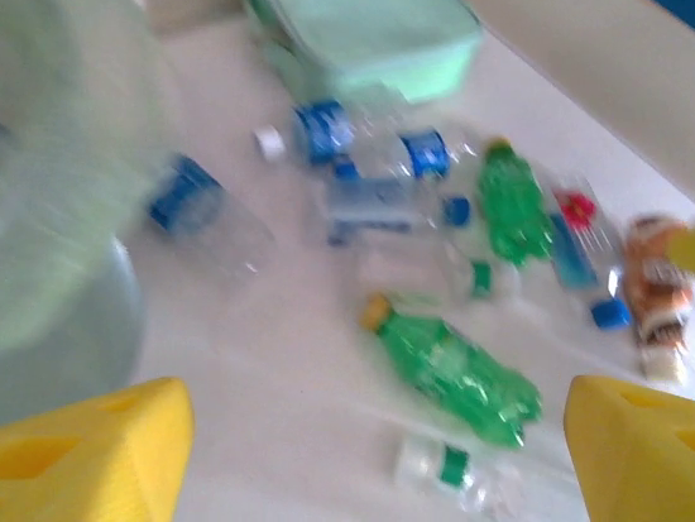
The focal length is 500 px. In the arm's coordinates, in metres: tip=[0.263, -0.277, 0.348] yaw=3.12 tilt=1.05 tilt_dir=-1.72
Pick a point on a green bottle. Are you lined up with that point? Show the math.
Green bottle: pixel (432, 357)
Where the gripper would land, going straight down: (289, 509)
Offset right in the picture: about 0.101 m
Offset up in the picture: about 0.101 m
Picture right, in the arm's axes = (cos(yaw), sin(yaw)) = (cos(3.12), sin(3.12)) = (-1.000, 0.022)
Picture up, in the arm's axes = (-sin(yaw), cos(yaw)) = (-0.022, -1.000)
Move = offset right * picture right + offset up * picture up = 0.101 * (-1.000, 0.022) + 0.101 * (-0.022, -1.000) = (-0.103, -0.099) m
Goal = tip + move = (0.263, -0.277) + (-0.103, -0.099) = (0.160, -0.376) m
Distance to move = sqrt((-0.103)^2 + (-0.099)^2) = 0.143 m
Lined up (within 0.02 m)? 0.143 >= 0.02, so no
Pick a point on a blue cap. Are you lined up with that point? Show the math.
Blue cap: pixel (612, 314)
Where the gripper would land, going straight down: (289, 509)
Offset right in the picture: about 0.284 m
Offset up in the picture: about 0.156 m
Picture right, in the arm's axes = (cos(yaw), sin(yaw)) = (cos(3.12), sin(3.12)) = (-1.000, 0.022)
Picture up, in the arm's axes = (-sin(yaw), cos(yaw)) = (-0.022, -1.000)
Move = offset right * picture right + offset up * picture up = 0.284 * (-1.000, 0.022) + 0.156 * (-0.022, -1.000) = (-0.287, -0.150) m
Goal = tip + move = (0.263, -0.277) + (-0.287, -0.150) = (-0.024, -0.427) m
Distance to move = sqrt((-0.287)^2 + (-0.150)^2) = 0.324 m
Lined up (within 0.02 m)? 0.324 >= 0.02, so no
